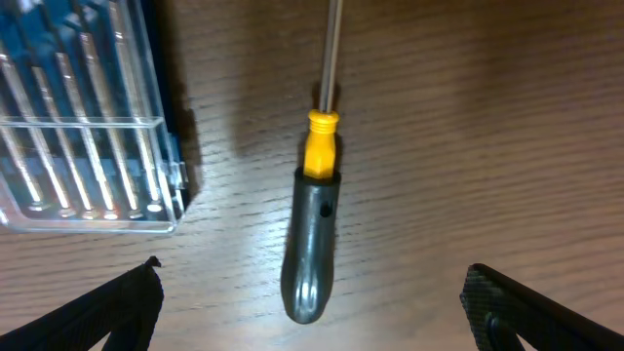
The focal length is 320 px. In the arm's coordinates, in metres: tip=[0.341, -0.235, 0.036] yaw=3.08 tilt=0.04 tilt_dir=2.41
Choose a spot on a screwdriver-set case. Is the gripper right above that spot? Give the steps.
Screwdriver-set case: at (94, 175)
Where the gripper would land: (306, 230)
Offset right in the image ≈ -0.083 m
Offset up in the image ≈ 0.019 m
Image right, in the arm's axes = (cos(yaw), sin(yaw)) = (cos(3.08), sin(3.08)) = (-0.998, 0.062)
Image up, in the arm's axes = (-sin(yaw), cos(yaw)) = (-0.062, -0.998)
Move = offset right × image right + offset up × image up = -0.083 × (-0.998, 0.062) + 0.019 × (-0.062, -0.998) = (0.082, -0.024) m
Target = tip + move = (0.341, -0.235) + (0.082, -0.024) = (0.423, -0.259) m
Distance to move = √(0.082² + (-0.024)²) = 0.085 m
Lined up (within 0.02 m)? 0.085 ≥ 0.02, so no
